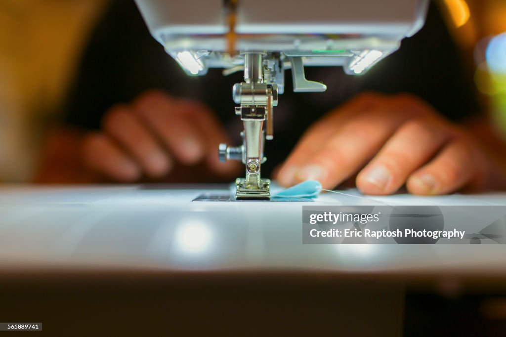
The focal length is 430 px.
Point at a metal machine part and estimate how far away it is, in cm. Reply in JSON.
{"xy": [253, 125], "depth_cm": 23.8}
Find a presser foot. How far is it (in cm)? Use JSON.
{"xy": [252, 192], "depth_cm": 24.6}
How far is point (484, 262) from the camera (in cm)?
16.4
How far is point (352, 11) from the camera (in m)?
0.205
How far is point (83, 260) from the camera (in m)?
0.165
